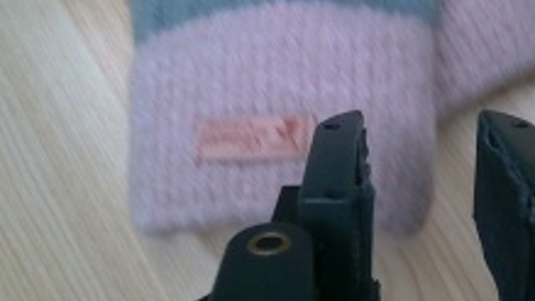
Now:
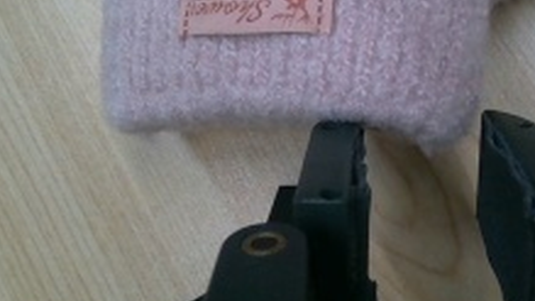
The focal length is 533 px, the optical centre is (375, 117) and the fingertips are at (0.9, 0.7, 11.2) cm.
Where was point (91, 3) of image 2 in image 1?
[115, 124]
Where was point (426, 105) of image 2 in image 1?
[389, 211]
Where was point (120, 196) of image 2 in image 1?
[142, 286]
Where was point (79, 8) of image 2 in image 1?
[105, 128]
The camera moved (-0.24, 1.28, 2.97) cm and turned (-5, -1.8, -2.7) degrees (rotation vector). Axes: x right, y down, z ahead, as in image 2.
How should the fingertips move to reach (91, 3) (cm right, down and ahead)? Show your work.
Same point in image 1: (115, 124)
Lens distortion: small
Without the rotation = (115, 124) rotated by (5, 1.8, 2.7) degrees = (136, 66)
Shift in y = 66 - 3 = 63 px
Pixels from centre = 66 - 117 = -51 px
Depth = (focal length · move down - pixels from centre · move ahead) / shift = (533 · 1.28 - (-51) · 2.97) / 63 = (682.24 - (-151.47)) / 63 = 833.71 / 63 = 13.2 cm
Right of the camera = (x - centre x) · depth / focal length = (91 - 375) · 13.2 / 533 = -7.0 cm
Down from the camera = (y - centre y) · depth / focal length = (3 - 117) · 13.2 / 533 = -2.8 cm
Offset = (right, down, depth) - fingertips = (-7.0, -2.8, 13.2) - (0.9, 0.7, 11.2) = (-7.9, -3.5, 2.0) cm
Between the fingers? no
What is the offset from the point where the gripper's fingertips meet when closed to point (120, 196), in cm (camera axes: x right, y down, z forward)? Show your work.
Same point in image 1: (142, 286)
Lens distortion: small
Without the rotation = (142, 286) rotated by (5, 1.8, 2.7) degrees = (160, 224)
Shift in x = 160 - 120 = 40 px
Pixels from centre = 160 - 375 = -215 px
Depth = (focal length · move right - pixels from centre · move ahead) / shift = (533 · (-0.24) - (-215) · 2.97) / 40 = (-127.92 - (-638.55)) / 40 = 510.63 / 40 = 12.8 cm
Right of the camera = (x - centre x) · depth / focal length = (120 - 375) · 12.8 / 533 = -6.1 cm
Down from the camera = (y - centre y) · depth / focal length = (196 - 117) · 12.8 / 533 = 1.9 cm
Offset = (right, down, depth) - fingertips = (-6.1, 1.9, 12.8) - (0.9, 0.7, 11.2) = (-7.0, 1.2, 1.6) cm
Between the fingers? no
